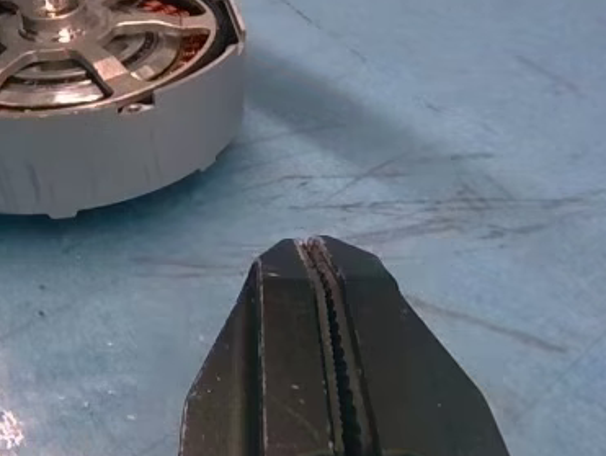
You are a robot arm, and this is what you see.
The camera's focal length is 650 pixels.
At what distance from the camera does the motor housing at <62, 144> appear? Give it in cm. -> Maybe 12.3 centimeters.
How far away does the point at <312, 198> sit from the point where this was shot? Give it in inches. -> Approximately 6.4 inches.
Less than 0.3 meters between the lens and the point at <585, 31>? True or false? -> True
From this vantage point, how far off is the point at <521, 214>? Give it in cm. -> Depth: 16.4 centimeters.
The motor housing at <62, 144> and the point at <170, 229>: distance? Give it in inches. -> ~1.4 inches
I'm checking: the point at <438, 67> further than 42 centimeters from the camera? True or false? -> False
